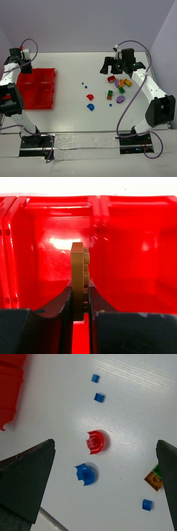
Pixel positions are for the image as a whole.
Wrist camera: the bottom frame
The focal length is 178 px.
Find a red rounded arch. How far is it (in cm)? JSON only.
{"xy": [96, 441], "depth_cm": 36.6}
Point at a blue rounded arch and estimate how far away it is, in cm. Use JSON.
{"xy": [85, 474], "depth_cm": 38.4}
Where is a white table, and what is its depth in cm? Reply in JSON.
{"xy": [157, 359], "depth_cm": 31.5}
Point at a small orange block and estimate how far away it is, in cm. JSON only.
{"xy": [154, 479], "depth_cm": 32.4}
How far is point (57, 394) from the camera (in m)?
0.423
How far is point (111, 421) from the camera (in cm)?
36.2
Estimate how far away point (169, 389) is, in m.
0.309
